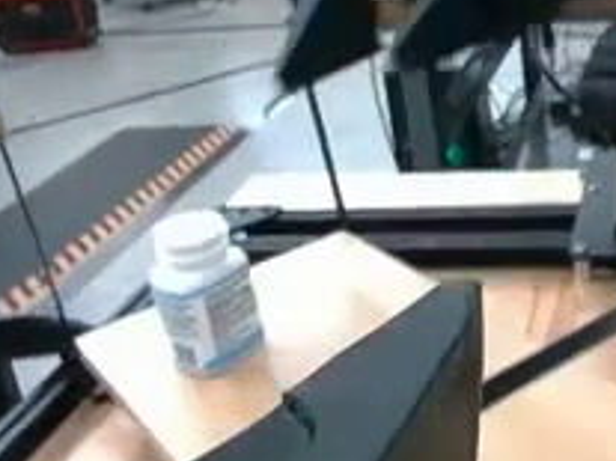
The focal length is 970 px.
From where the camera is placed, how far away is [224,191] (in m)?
3.24

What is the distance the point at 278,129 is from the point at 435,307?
362.0 cm

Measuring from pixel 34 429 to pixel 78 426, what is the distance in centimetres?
2.5

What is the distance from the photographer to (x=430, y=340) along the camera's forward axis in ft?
0.29

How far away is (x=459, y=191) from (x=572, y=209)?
11.7 cm

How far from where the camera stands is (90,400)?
68.5 cm

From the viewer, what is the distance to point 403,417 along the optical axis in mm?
73

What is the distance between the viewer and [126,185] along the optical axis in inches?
135.18

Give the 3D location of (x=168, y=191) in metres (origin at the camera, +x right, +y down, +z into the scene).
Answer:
(-0.427, -0.131, 3.342)

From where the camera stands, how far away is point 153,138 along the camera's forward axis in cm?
382.9

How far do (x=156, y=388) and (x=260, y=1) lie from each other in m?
5.12

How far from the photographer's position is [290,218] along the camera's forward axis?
0.83 m

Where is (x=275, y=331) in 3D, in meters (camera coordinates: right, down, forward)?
(-0.016, 0.062, 0.625)

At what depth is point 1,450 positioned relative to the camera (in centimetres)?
63.2

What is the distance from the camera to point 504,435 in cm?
48.2

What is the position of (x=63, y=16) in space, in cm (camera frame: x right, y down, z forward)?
(-116.1, -106.9, 516.0)
